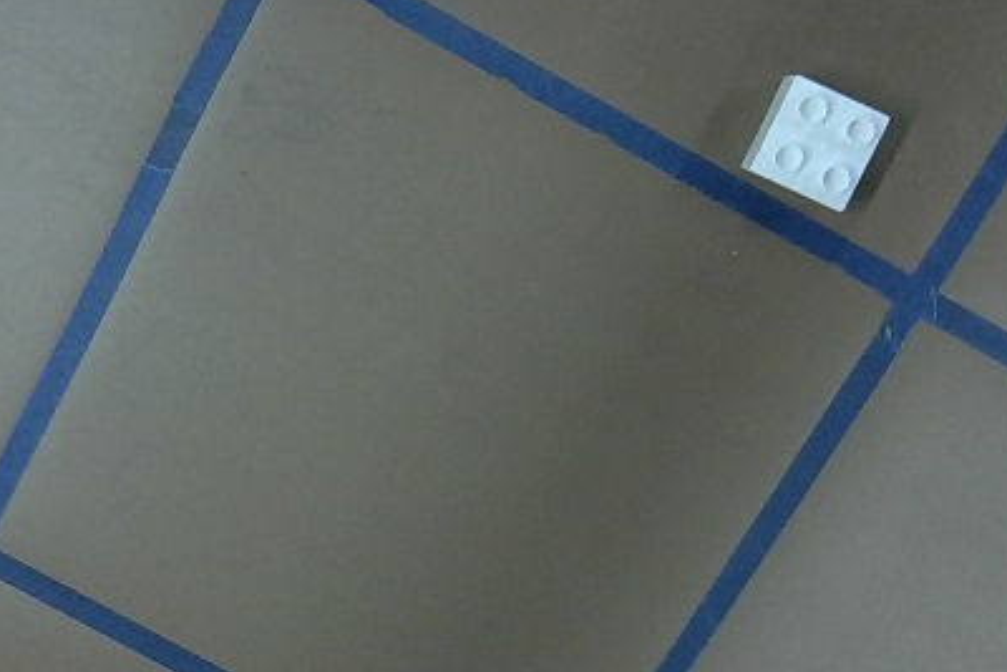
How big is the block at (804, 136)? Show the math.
Actual span ≈ 3.4 cm
Opposite edges: (765, 117), (864, 166)
Apparent span = √((864 - 765)² + (166 - 117)²) = 110 px
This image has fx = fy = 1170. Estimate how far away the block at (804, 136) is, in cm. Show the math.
Depth = focal length · actual span / apparent span = 1170 · 3.4 / 110 = 36.2 cm
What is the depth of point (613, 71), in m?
0.375
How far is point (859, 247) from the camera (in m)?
0.381
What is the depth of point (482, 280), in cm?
39.0
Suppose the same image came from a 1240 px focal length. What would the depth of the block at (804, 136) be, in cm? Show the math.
Depth = focal length · actual span / apparent span = 1240 · 3.4 / 110 = 38.3 cm
